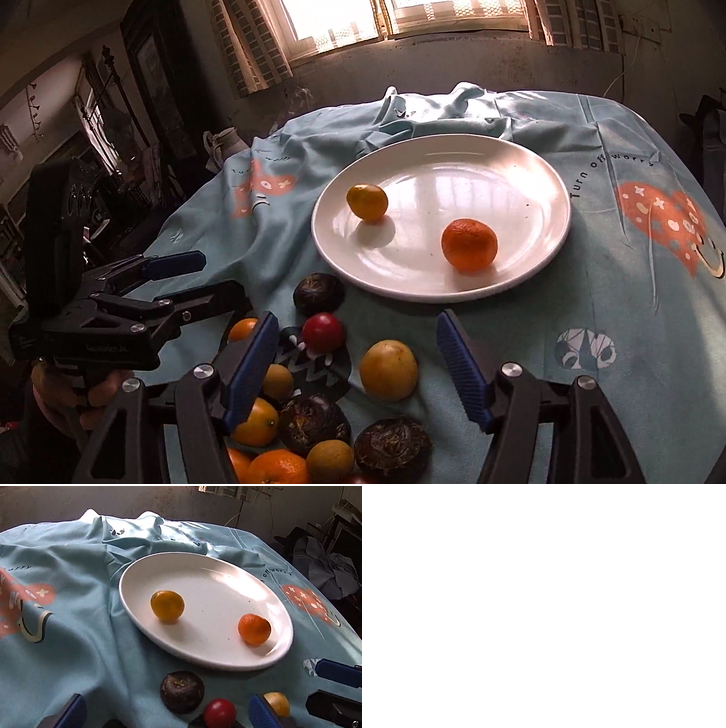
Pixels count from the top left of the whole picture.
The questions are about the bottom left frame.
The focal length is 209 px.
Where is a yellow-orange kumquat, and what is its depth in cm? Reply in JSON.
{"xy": [167, 606], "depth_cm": 24.2}
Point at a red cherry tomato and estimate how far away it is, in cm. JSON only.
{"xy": [220, 714], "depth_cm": 17.1}
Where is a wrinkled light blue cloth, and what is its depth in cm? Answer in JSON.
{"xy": [31, 642], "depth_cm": 20.4}
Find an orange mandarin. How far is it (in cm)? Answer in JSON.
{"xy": [253, 629], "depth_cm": 24.2}
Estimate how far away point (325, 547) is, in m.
1.127
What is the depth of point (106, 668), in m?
0.167
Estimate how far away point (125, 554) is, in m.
0.330
